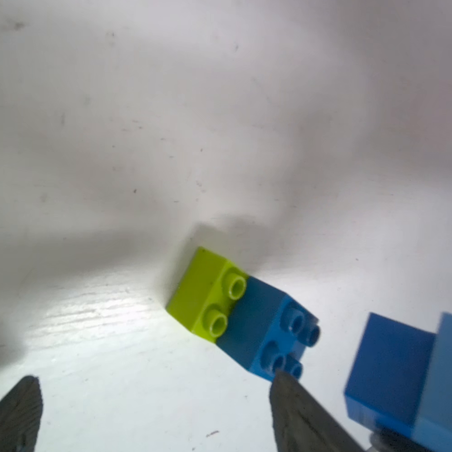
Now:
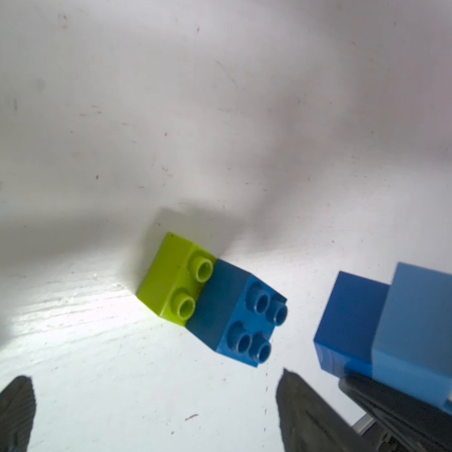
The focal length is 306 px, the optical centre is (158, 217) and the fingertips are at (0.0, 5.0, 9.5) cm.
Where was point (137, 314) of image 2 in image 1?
[166, 327]
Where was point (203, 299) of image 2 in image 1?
[235, 317]
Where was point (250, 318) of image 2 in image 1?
[283, 338]
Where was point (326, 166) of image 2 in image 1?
[353, 183]
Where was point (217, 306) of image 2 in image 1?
[249, 324]
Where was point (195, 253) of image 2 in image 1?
[229, 270]
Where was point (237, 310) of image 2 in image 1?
[271, 330]
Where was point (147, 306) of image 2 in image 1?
[177, 320]
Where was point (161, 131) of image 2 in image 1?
[197, 147]
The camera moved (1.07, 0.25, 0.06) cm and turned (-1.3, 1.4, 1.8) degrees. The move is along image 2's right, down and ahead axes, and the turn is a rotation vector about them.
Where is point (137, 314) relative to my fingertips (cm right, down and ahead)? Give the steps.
In image 1: (166, 327)
Lens distortion: small
With the camera's turn undone = (166, 327) rotated by (1.3, -1.4, -1.8) degrees = (162, 319)
Parallax in x = 162 - 137 = 25 px
Pixels from centre = 162 - 158 = 4 px
Depth = (focal length · move right - pixels from centre · move ahead) / parallax = (306 · 1.07 - 4 · 0.06) / 25 = (327.42 - 0.24) / 25 = 327.18 / 25 = 13.1 cm
Right of the camera ≈ -0.9 cm
Down from the camera ≈ 3.9 cm
Offset = (right, down, depth) - fingertips = (-0.9, 3.9, 13.1) - (0.0, 5.0, 9.5) = (-0.9, -1.1, 3.6) cm
Is that point where the fingertips would close? no
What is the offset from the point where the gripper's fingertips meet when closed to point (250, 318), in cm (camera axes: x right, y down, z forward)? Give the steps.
In image 1: (283, 338)
Lens distortion: small
With the camera's turn undone = (283, 338) rotated by (1.3, -1.4, -1.8) degrees = (277, 325)
Parallax in x = 277 - 250 = 27 px
Pixels from centre = 277 - 158 = 119 px
Depth = (focal length · move right - pixels from centre · move ahead) / parallax = (306 · 1.07 - 119 · 0.06) / 27 = (327.42 - 7.14) / 27 = 320.28 / 27 = 11.9 cm
Right of the camera ≈ 3.6 cm
Down from the camera ≈ 3.7 cm
Offset = (right, down, depth) - fingertips = (3.6, 3.7, 11.9) - (0.0, 5.0, 9.5) = (3.6, -1.3, 2.4) cm
Is that point where the fingertips would close? no
